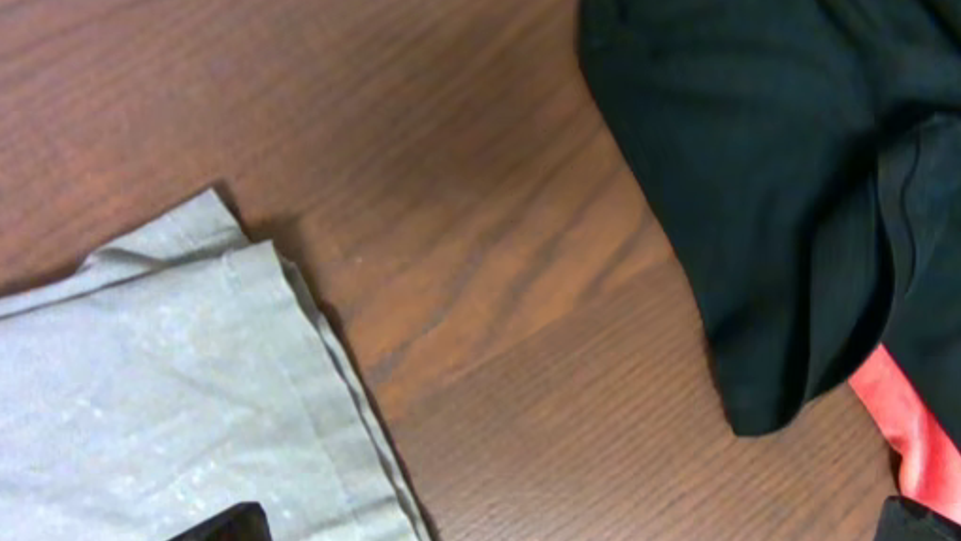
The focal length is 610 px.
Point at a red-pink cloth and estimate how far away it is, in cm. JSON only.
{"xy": [939, 481], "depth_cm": 25.0}
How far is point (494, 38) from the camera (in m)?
0.255
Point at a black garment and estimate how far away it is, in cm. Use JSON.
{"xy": [897, 147], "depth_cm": 23.6}
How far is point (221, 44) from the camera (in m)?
0.244
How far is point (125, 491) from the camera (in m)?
0.227
